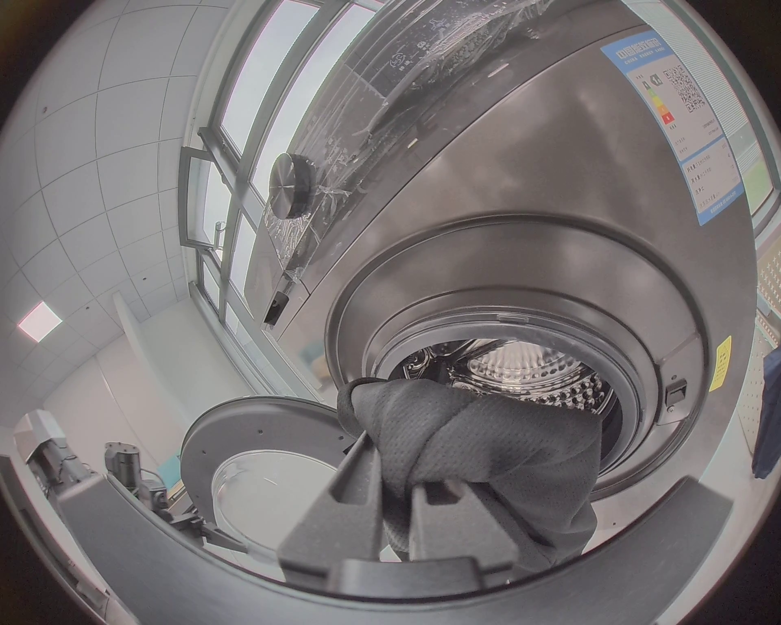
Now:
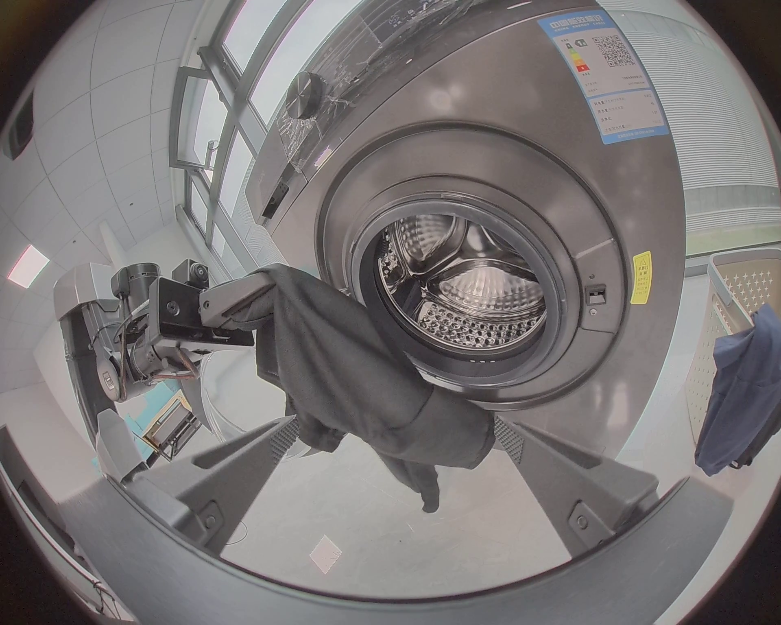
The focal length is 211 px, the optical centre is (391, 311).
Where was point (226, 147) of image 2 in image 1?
[233, 229]
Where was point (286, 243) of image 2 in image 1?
[293, 351]
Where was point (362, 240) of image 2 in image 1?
[387, 361]
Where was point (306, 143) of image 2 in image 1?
[301, 248]
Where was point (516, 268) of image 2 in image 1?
hidden
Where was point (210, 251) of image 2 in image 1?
[224, 327]
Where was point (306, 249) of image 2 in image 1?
[316, 358]
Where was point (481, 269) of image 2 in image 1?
[516, 345]
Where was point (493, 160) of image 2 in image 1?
[567, 262]
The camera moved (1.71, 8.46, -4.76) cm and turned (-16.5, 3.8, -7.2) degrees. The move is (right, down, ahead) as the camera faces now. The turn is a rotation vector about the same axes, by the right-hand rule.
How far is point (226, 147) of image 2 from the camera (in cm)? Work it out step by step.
In image 1: (233, 229)
Lens distortion: too large to triangulate
Depth by eye ≈ 126.8 cm
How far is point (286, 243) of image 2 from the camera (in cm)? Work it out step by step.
In image 1: (293, 351)
Lens distortion: too large to triangulate
Depth by eye ≈ 38.3 cm
